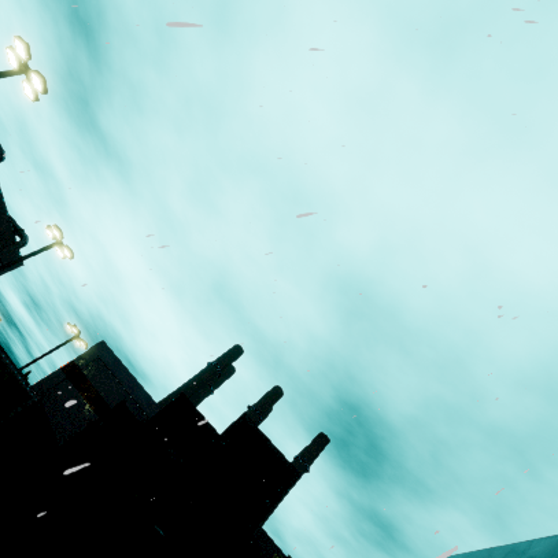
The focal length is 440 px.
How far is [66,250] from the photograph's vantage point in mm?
25210

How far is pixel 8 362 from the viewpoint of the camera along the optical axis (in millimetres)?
13459

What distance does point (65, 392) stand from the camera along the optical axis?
105ft

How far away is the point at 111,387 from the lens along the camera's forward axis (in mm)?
32868

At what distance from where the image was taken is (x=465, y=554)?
49.1ft

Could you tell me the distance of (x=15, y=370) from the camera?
43.9ft

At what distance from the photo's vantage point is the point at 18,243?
5543 cm

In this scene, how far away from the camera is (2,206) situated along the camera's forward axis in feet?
169

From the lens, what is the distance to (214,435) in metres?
16.6
